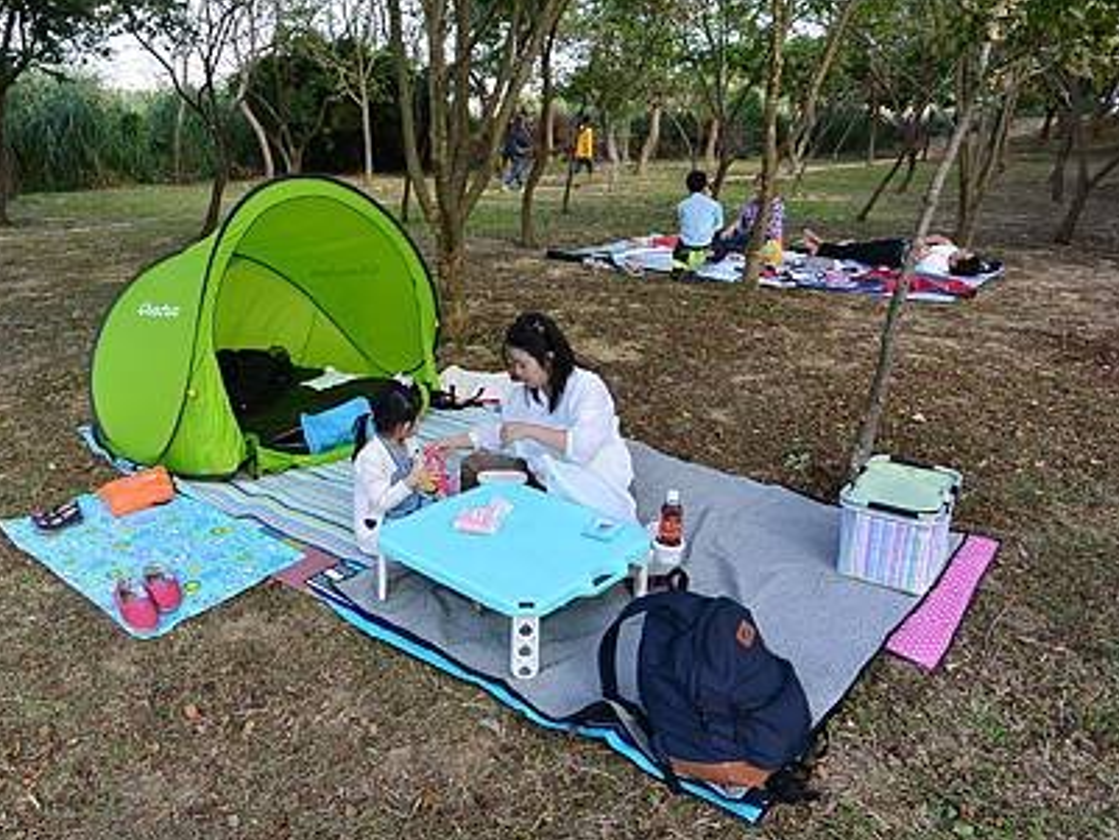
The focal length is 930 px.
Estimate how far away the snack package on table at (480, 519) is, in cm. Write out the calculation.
Edges: (454, 524), (513, 506)
True size across the view ≈ 23.0 cm
Size in the image = √((513 - 454)² + (524 - 506)²) = 62 px
Depth = focal length × true size / size in the image = 930 × 23.0 / 62 = 345.0 cm
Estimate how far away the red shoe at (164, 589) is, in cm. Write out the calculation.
Edges: (162, 567), (163, 613)
True size across the view ≈ 17.5 cm
Size in the image = √((163 - 162)² + (613 - 567)²) = 46 px
Depth = focal length × true size / size in the image = 930 × 17.5 / 46 = 353.8 cm
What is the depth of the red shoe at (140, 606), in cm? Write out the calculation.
Edges: (124, 580), (148, 634)
True size across the view ≈ 21.2 cm
Size in the image = √((148 - 124)² + (634 - 580)²) = 59 px
Depth = focal length × true size / size in the image = 930 × 21.2 / 59 = 334.2 cm
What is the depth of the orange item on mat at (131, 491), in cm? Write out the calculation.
Edges: (101, 501), (173, 478)
True size across the view ≈ 34.9 cm
Size in the image = √((173 - 101)² + (501 - 478)²) = 76 px
Depth = focal length × true size / size in the image = 930 × 34.9 / 76 = 427.1 cm
